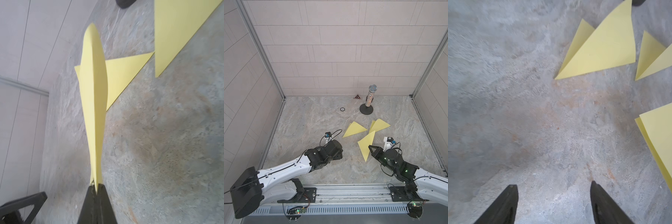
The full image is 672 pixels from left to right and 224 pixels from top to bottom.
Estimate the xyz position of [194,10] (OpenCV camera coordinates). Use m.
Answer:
(0.099, -0.114, 0.175)

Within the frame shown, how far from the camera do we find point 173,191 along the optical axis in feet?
0.499

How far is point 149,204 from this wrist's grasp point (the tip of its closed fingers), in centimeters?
11.4

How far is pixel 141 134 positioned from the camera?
20.1 cm

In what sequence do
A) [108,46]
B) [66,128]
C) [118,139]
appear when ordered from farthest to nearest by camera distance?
[66,128]
[108,46]
[118,139]

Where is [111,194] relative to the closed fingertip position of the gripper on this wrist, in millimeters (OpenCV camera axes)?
(10, 83, 128)

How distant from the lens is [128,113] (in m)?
0.232

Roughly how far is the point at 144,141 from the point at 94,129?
0.424ft

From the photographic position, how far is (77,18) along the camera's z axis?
19.44 inches

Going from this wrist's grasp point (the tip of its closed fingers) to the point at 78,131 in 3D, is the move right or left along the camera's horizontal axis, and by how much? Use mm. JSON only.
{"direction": "left", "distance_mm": 93}

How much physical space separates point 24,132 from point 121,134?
72.4 cm

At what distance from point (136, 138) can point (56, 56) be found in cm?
61.3

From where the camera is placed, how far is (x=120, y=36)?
300 millimetres

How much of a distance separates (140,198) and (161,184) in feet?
0.127

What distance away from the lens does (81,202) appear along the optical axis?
28.3 centimetres

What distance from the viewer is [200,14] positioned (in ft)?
0.567

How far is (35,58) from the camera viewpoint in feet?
2.021

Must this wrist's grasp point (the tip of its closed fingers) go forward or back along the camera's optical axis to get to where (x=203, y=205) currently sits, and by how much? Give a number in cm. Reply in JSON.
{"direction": "forward", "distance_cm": 3.9}

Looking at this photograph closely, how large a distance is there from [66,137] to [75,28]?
420 millimetres

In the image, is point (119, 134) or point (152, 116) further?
point (119, 134)

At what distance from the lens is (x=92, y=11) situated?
478mm

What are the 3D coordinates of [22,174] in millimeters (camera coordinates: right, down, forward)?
(-491, 317, 610)

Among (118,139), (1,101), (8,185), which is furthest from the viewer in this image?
(1,101)

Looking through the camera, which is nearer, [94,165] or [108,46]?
[94,165]

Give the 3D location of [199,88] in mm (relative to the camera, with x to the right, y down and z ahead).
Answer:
(97, -24, 158)

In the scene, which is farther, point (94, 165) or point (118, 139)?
point (118, 139)

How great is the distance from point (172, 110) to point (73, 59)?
48.9cm
